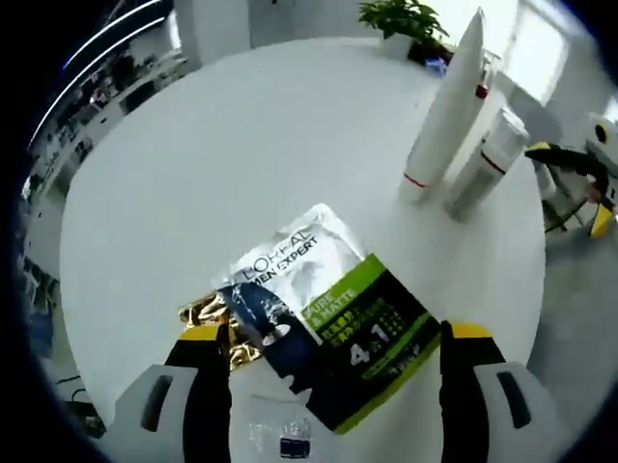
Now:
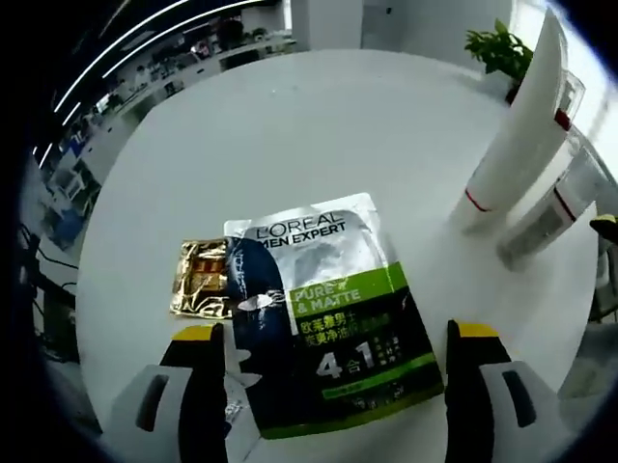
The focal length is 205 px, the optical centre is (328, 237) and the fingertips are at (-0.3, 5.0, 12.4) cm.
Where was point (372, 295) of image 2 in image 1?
[364, 288]
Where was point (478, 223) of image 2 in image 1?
[422, 194]
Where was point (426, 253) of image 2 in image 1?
[389, 233]
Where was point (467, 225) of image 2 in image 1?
[414, 198]
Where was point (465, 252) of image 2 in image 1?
[419, 220]
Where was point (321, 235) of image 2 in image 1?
[300, 255]
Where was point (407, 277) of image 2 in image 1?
[383, 262]
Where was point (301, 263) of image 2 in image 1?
[297, 285]
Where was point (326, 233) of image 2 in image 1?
[304, 252]
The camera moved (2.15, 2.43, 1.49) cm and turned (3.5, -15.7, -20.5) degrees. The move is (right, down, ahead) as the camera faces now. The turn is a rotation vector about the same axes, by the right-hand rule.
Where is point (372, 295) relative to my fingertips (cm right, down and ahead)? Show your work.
Same point in image 1: (364, 288)
Lens distortion: small
Without the rotation = (364, 288) rotated by (-3.5, 15.7, 20.5) degrees = (401, 327)
Shift in y = 327 - 295 = 32 px
Pixels from centre = 327 - 237 = 90 px
Depth = (focal length × move down - pixels from centre × move ahead) / shift = (205 × 2.43 - 90 × 1.49) / 32 = (498.15 - 134.1) / 32 = 364.05 / 32 = 11.4 cm
Right of the camera ≈ 2.5 cm
Down from the camera ≈ 3.4 cm
From the fingertips = (right, down, depth) - fingertips = (2.5, 3.4, 11.4) - (-0.3, 5.0, 12.4) = (2.8, -1.6, -1.0) cm
If I closed now, would that point be between the fingertips? maybe
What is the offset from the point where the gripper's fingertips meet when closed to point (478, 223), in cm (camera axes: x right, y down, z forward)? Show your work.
Same point in image 1: (422, 194)
Lens distortion: too large to triangulate
Estimated depth ≈ 13.4 cm
Right of the camera ≈ 12.2 cm
Down from the camera ≈ -1.2 cm
From the fingertips = (right, down, depth) - fingertips = (12.2, -1.2, 13.4) - (-0.3, 5.0, 12.4) = (12.5, -6.2, 1.0) cm
If I closed now, would that point be between the fingertips? no
